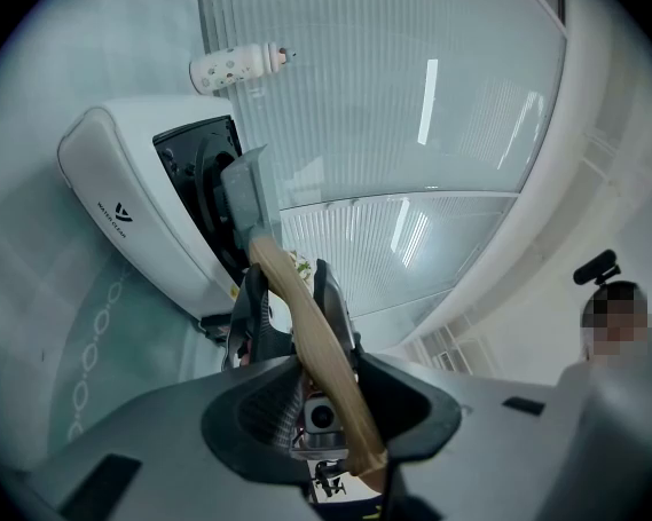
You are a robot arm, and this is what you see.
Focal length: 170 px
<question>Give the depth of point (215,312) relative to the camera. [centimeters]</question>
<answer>16.3cm from the camera.</answer>
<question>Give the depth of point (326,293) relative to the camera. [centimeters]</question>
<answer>11.8cm from the camera.</answer>
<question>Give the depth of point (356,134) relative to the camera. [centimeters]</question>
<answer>46.9cm from the camera.</answer>
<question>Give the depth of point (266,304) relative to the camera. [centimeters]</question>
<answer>12.3cm from the camera.</answer>
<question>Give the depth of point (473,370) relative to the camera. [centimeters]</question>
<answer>205.8cm from the camera.</answer>
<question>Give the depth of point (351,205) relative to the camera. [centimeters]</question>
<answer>63.7cm from the camera.</answer>
